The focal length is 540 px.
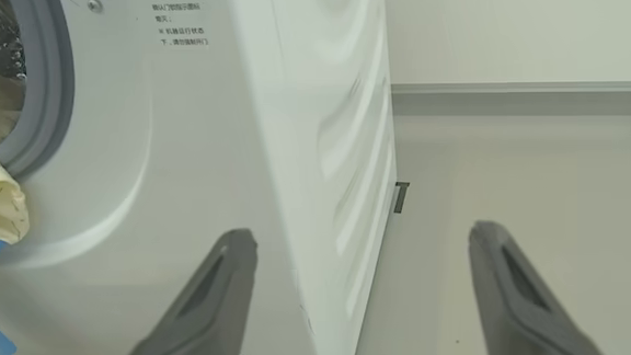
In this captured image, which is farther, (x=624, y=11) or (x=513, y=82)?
(x=513, y=82)

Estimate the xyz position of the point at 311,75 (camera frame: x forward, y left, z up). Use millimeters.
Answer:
(416, 2, 78)

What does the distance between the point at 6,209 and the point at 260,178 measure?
0.230 meters

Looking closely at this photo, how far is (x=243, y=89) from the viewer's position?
325mm

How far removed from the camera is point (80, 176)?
0.436m

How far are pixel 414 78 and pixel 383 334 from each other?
46.2 cm

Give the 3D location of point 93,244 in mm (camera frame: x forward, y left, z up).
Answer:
(452, 175, -54)

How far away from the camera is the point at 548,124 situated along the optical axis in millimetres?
914

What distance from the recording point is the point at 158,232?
0.423m

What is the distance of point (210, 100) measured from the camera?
1.098ft

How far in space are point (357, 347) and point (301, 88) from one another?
1.181ft

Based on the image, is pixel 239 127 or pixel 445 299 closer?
pixel 239 127

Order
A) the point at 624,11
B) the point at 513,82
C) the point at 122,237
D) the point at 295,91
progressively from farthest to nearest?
the point at 513,82
the point at 624,11
the point at 122,237
the point at 295,91

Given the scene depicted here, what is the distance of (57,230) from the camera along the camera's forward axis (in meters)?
0.481

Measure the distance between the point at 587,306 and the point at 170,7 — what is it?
0.567 m

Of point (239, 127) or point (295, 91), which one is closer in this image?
point (239, 127)

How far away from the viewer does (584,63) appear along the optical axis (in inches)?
33.70

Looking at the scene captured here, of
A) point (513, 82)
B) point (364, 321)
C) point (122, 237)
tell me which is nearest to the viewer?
point (122, 237)

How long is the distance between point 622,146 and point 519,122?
6.82 inches

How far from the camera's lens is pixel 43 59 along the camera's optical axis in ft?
1.216

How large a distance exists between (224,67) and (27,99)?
168 mm

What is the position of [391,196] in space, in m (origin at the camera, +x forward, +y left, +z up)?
(0.796, -0.114, -0.028)

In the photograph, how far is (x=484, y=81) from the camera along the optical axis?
903mm
